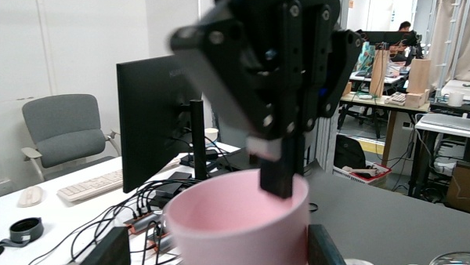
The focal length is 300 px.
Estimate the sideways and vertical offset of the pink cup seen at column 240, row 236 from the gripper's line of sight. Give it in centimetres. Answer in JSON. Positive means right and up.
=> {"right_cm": 1.1, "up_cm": 2.1}
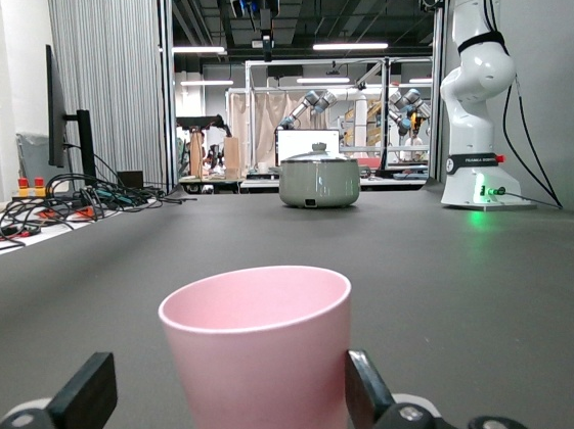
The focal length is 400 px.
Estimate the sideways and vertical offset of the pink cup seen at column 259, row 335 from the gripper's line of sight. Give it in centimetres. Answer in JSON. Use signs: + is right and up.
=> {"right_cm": 1.1, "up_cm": 3.0}
